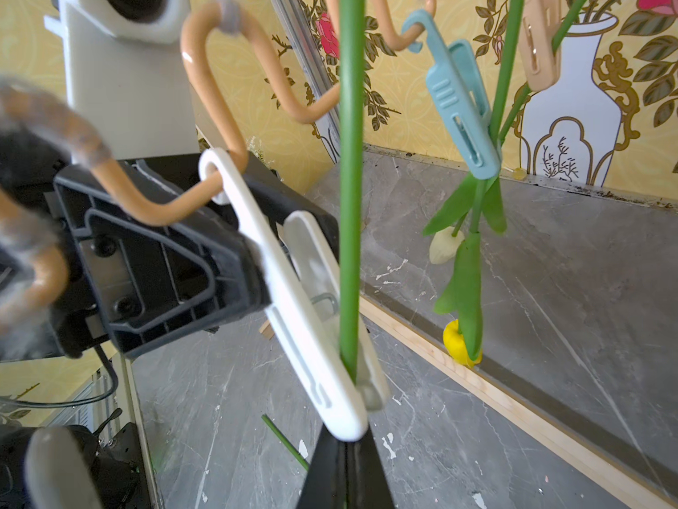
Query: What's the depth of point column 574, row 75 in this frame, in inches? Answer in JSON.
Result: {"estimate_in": 15.7}
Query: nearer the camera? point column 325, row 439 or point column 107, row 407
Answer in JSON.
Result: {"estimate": "point column 325, row 439"}
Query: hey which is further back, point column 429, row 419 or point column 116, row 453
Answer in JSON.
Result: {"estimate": "point column 116, row 453"}
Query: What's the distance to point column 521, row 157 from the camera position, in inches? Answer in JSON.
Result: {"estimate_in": 20.8}
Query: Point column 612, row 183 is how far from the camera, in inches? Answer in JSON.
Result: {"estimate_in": 17.8}
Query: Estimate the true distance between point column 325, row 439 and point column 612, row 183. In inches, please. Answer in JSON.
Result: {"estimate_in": 22.6}
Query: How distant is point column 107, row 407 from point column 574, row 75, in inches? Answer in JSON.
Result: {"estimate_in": 36.7}
